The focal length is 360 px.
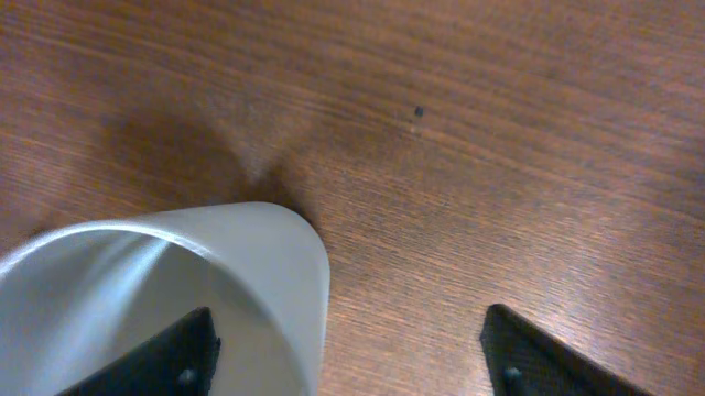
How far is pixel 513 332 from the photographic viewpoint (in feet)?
0.256

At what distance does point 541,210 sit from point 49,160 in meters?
0.219

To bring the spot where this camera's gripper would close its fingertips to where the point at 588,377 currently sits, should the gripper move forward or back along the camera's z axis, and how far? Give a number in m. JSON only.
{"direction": "back", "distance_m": 0.037}

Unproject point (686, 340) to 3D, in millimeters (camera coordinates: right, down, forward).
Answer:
(133, 57, 142)

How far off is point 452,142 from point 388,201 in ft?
0.114

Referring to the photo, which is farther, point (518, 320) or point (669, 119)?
point (669, 119)

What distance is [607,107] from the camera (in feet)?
0.436

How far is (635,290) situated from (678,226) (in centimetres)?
3.0

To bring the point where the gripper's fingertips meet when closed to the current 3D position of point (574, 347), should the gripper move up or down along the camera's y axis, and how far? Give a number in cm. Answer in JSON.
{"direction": "down", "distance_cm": 2.8}

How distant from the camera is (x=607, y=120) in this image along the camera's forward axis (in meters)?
0.134

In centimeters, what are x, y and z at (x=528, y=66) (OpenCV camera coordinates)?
(6.6, -5.0, 13.4)

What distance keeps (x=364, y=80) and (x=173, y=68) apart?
0.082m

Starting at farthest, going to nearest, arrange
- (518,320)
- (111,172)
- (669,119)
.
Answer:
(111,172), (669,119), (518,320)

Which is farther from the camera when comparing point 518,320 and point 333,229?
point 333,229

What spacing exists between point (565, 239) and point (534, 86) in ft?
0.202

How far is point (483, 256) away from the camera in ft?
0.482

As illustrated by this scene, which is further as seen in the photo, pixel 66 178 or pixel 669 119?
pixel 66 178

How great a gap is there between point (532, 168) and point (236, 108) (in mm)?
123

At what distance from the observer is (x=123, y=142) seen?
0.521ft

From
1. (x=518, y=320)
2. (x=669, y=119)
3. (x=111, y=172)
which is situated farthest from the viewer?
(x=111, y=172)

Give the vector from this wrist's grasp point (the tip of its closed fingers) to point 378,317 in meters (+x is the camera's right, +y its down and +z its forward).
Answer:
(0.012, 0.018, 0.061)

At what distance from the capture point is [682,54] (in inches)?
5.02

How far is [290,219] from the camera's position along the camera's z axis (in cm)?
14.1

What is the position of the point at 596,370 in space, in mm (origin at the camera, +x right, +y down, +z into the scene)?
(42, 29, 61)

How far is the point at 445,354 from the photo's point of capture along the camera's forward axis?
6.11 inches

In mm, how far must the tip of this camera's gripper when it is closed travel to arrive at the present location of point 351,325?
67

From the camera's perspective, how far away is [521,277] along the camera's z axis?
146mm
